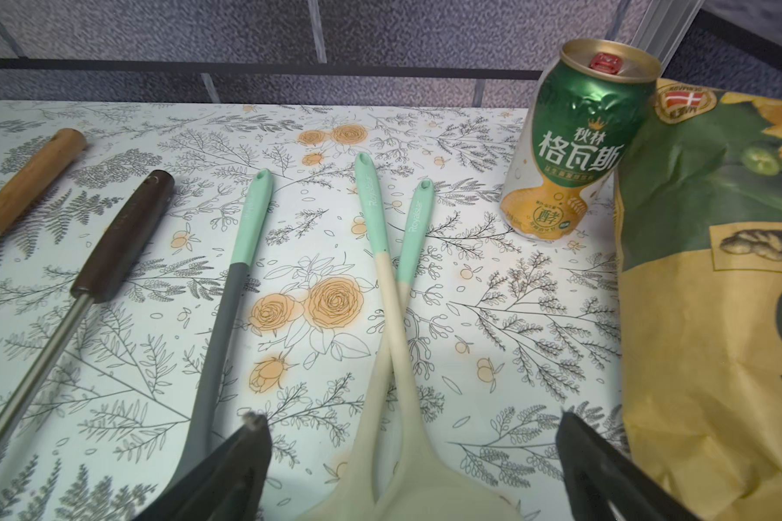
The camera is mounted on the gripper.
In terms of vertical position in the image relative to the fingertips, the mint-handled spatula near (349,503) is further down.
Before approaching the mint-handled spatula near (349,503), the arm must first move 2.8 cm left and 6.4 cm down.
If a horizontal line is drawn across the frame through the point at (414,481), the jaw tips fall above it.
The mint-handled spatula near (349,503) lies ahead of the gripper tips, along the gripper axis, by 1.1 cm.
